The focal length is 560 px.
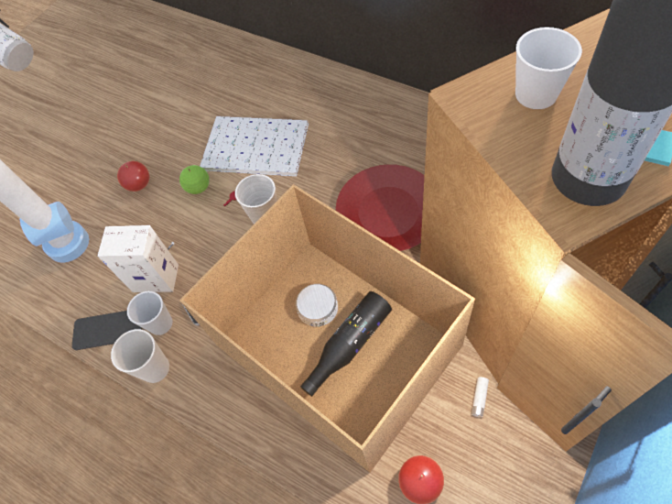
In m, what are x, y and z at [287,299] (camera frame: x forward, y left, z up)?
(1.197, 0.104, -0.100)

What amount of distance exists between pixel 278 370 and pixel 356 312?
0.19 meters

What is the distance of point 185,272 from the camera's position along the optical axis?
1.26m

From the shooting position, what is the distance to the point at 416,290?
104.7cm

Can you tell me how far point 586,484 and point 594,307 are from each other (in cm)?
46.1

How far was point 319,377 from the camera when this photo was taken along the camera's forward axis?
1.06 meters

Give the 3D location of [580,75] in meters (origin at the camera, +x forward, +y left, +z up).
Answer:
(0.751, -0.328, 0.236)

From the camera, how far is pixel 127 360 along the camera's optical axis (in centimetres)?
110.6

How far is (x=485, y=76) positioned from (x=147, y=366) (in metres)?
0.77

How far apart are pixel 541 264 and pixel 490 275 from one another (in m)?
0.17

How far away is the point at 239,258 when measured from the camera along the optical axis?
41.40 inches

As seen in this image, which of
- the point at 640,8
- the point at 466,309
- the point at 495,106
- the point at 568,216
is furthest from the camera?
the point at 466,309

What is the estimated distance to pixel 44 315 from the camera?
124.2 cm

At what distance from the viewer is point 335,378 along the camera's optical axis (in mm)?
1101

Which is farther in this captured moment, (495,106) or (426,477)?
(426,477)

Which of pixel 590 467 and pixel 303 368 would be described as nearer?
pixel 590 467

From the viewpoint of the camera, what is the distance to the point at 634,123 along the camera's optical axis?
530mm
